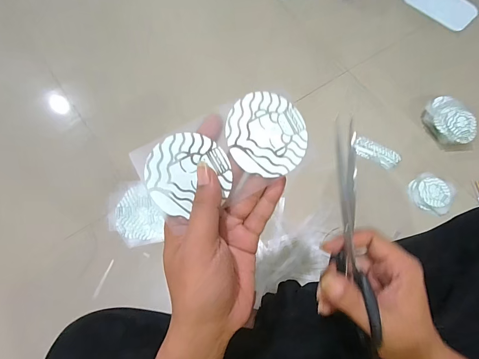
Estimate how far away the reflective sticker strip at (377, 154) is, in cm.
71.5
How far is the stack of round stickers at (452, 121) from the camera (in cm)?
72.9
